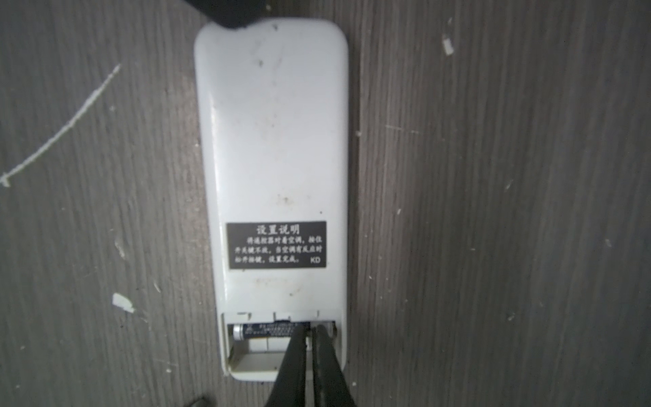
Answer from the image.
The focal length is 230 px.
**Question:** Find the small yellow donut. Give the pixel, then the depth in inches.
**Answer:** I can't tell, because I don't see any small yellow donut.

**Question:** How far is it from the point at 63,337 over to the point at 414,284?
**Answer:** ~6.7 inches.

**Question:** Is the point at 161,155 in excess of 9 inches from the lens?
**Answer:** Nope.

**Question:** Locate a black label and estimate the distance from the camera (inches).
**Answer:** 276,245, 3.3 inches

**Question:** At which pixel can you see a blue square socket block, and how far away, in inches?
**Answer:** I can't tell, because I don't see any blue square socket block.

